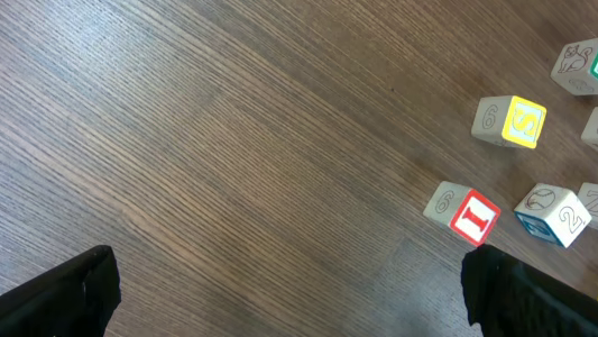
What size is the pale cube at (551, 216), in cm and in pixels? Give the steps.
Actual size ≈ 4.1 cm
Edges: (534, 235), (572, 193)
Apparent size = sqrt((572 - 534)^2 + (235 - 193)^2) = 57 px
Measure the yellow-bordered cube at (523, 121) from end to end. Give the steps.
Actual size ≈ 3.0 cm
Edges: (517, 142), (530, 101)
Apparent size = sqrt((530 - 517)^2 + (142 - 101)^2) = 43 px
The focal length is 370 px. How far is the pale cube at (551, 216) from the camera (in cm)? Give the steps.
Depth = focal length * actual size / apparent size = 370 * 4.1 / 57 = 26.6 cm
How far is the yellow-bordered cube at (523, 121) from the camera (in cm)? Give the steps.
Depth = focal length * actual size / apparent size = 370 * 3.0 / 43 = 25.8 cm
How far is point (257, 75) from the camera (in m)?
0.233
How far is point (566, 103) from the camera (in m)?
0.286
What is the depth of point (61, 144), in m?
0.210
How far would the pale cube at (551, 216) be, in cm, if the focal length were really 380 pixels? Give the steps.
Depth = focal length * actual size / apparent size = 380 * 4.1 / 57 = 27.3 cm
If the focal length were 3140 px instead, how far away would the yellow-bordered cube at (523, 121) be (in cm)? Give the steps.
Depth = focal length * actual size / apparent size = 3140 * 3.0 / 43 = 219.1 cm
